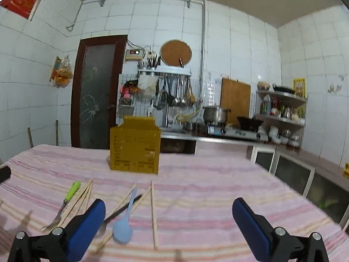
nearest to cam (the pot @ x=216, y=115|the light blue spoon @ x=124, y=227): The light blue spoon.
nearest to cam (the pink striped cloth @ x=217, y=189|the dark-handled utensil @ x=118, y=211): The dark-handled utensil.
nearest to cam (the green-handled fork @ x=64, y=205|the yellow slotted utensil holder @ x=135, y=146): The green-handled fork.
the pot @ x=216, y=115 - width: 16cm.
